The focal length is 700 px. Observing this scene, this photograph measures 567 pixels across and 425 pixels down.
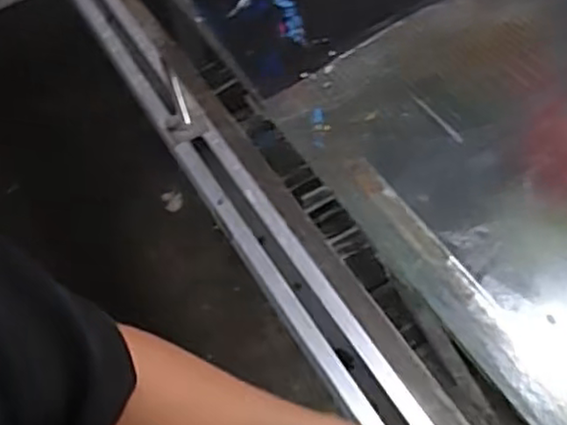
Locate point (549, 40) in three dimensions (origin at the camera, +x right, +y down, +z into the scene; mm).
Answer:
(340, -219, 858)

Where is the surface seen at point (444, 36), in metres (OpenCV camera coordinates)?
(0.210, -0.229, 0.881)

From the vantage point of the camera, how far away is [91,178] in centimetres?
196.6

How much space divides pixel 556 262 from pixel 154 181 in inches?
50.87

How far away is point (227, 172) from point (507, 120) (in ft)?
1.082

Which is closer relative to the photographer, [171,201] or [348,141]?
[348,141]

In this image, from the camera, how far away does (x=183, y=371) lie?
0.406m

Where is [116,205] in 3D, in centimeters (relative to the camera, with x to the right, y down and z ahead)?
(-45.5, -2.3, 194.1)

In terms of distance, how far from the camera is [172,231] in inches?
72.18

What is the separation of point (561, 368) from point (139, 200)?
1.398 m

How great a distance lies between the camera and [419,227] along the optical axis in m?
0.727

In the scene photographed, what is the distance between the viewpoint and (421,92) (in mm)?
817

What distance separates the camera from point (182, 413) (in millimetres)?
390

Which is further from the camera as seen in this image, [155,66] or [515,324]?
[155,66]

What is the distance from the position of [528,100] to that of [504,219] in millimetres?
167

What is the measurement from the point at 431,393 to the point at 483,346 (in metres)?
0.064

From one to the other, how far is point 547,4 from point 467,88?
0.687 feet

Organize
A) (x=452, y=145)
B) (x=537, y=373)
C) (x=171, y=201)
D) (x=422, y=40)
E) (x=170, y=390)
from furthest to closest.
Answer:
1. (x=171, y=201)
2. (x=422, y=40)
3. (x=452, y=145)
4. (x=537, y=373)
5. (x=170, y=390)

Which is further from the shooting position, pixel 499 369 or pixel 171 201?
pixel 171 201

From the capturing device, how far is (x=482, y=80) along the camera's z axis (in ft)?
2.632

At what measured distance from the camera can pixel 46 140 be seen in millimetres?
2050

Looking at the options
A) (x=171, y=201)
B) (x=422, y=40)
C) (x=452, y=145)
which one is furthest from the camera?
(x=171, y=201)

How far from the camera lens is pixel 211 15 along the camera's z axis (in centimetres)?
97.7
